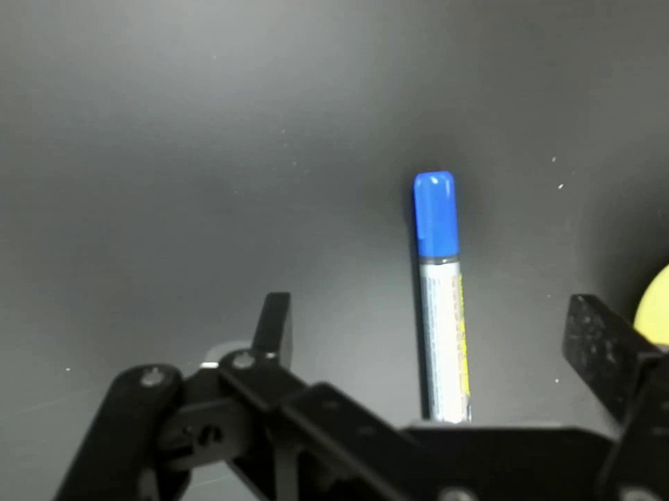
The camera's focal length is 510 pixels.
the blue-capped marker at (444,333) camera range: 23.1 centimetres.
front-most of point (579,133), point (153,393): Point (153,393).
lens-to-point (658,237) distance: 25.0 centimetres.
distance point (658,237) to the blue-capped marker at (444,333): 11.9 centimetres.
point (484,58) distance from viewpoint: 22.9 centimetres.
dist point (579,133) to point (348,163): 11.0 centimetres.
